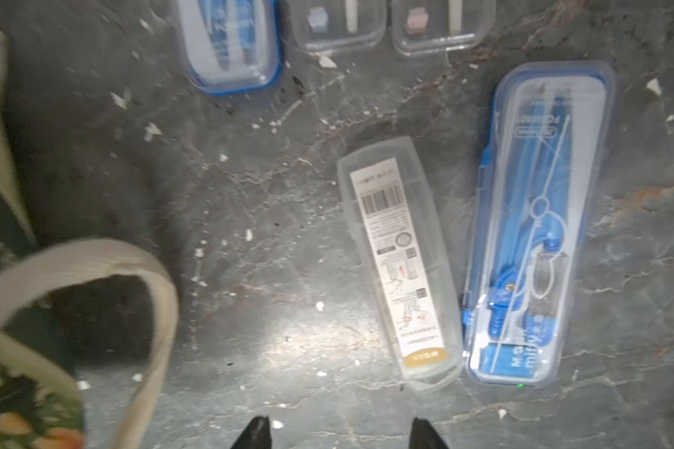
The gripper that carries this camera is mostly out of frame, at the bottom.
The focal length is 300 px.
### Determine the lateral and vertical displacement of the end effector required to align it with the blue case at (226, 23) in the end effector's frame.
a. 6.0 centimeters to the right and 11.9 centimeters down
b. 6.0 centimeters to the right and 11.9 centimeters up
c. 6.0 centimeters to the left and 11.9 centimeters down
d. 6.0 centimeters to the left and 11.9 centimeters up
d

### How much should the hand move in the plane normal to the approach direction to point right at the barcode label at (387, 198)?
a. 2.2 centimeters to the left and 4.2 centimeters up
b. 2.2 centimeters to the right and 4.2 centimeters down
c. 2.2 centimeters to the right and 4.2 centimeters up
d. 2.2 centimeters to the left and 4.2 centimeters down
c

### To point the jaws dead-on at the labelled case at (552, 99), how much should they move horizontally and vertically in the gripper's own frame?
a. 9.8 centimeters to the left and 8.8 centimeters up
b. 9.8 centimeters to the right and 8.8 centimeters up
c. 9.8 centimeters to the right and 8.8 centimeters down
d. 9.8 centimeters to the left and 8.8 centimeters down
b

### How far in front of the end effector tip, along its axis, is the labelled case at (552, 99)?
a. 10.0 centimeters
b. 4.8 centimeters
a

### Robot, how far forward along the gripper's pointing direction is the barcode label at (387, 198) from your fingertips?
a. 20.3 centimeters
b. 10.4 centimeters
b

